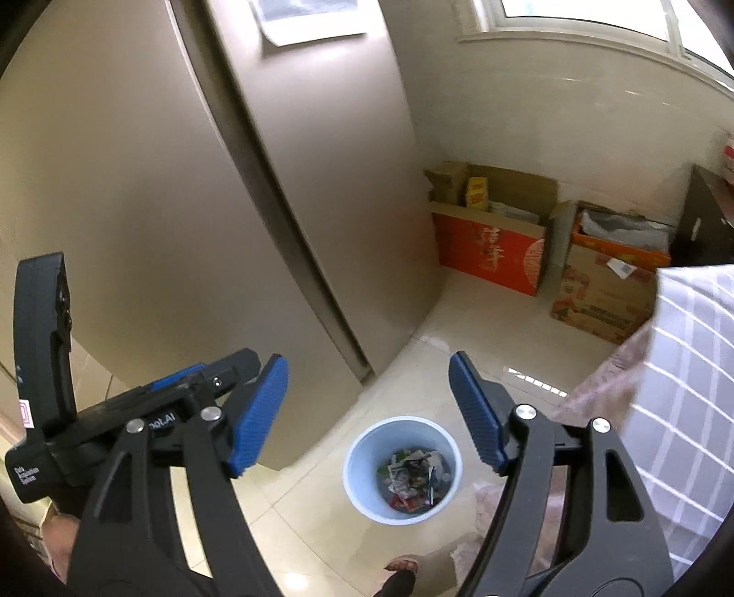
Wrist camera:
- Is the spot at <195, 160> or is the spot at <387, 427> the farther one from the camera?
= spot at <387, 427>
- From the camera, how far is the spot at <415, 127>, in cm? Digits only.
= 109.0
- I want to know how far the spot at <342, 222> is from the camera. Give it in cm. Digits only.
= 61.0
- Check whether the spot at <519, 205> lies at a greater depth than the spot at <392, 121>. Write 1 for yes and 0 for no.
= 1
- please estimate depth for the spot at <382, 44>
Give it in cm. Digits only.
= 50.4
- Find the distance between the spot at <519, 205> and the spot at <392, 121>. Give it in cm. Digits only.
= 68.2
